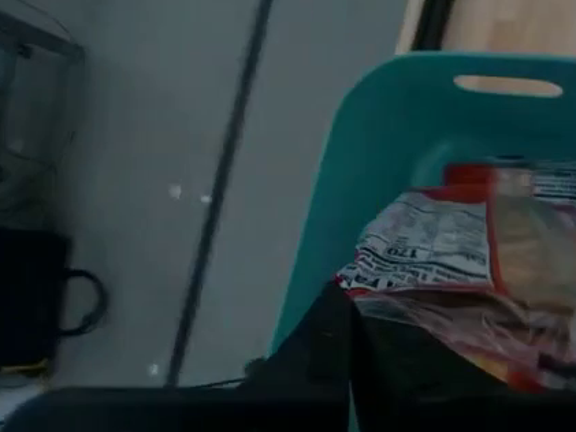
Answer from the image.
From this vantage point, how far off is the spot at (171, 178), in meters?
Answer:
1.84 meters.
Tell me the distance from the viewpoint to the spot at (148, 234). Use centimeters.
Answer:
188 centimeters.
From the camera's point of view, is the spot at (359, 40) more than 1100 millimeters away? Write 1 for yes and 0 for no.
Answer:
1
